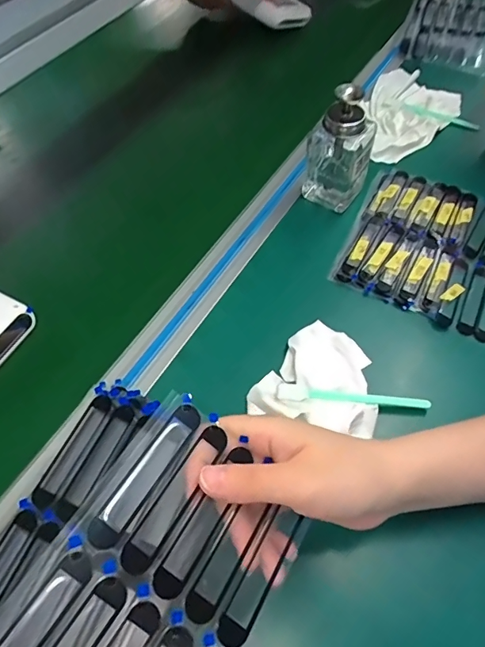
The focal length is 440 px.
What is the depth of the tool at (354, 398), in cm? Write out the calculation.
Edge pixels: (277, 390), (430, 408)
Actual size across the view ≈ 12.2 cm
Size in the image = √((430 - 277)² + (408 - 390)²) = 154 px
Depth = focal length × actual size / size in the image = 440 × 12.2 / 154 = 34.9 cm
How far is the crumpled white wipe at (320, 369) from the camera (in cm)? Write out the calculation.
Edge pixels: (246, 407), (378, 407)
Actual size across the view ≈ 10.6 cm
Size in the image = 378 - 246 = 132 px
Depth = focal length × actual size / size in the image = 440 × 10.6 / 132 = 35.3 cm
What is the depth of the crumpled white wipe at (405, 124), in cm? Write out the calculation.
Edge pixels: (364, 108), (460, 108)
Actual size across the view ≈ 12.1 cm
Size in the image = 460 - 364 = 96 px
Depth = focal length × actual size / size in the image = 440 × 12.1 / 96 = 55.5 cm
